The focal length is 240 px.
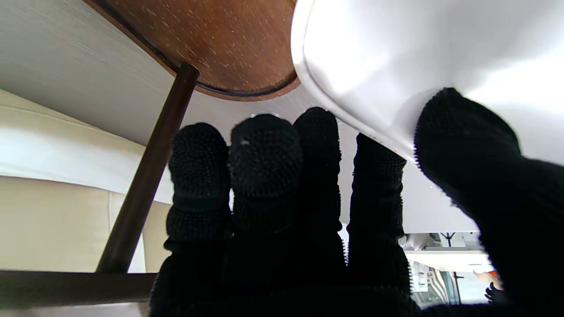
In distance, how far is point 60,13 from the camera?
156 mm

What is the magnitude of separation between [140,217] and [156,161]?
0.116 feet

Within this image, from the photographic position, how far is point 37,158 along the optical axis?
245mm

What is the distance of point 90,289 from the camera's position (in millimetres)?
105

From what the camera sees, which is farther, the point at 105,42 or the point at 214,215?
the point at 105,42

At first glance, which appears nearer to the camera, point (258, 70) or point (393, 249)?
point (393, 249)

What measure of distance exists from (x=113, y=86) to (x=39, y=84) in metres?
0.077

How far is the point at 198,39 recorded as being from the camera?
0.529 feet

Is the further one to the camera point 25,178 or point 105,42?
point 25,178

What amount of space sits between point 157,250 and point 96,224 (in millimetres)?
78

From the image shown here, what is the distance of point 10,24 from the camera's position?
16.7 centimetres

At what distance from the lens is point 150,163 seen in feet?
0.494

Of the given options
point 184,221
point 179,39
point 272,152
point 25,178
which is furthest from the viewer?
point 25,178

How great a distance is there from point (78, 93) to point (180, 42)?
0.150 metres

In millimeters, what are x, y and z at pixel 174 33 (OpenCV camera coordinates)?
(-75, -81, 158)

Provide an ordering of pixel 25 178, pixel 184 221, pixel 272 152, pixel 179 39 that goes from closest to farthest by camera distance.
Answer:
1. pixel 272 152
2. pixel 184 221
3. pixel 179 39
4. pixel 25 178

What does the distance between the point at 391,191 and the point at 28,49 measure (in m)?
0.285

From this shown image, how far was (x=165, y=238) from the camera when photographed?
12.84 inches

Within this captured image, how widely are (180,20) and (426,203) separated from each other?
45.7 centimetres

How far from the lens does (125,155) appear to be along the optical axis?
31.3 cm

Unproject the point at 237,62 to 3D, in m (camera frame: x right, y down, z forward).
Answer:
(-0.037, -0.069, 0.178)

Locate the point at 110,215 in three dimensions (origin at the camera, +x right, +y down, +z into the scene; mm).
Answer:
(-211, 71, 285)

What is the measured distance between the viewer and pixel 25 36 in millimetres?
175
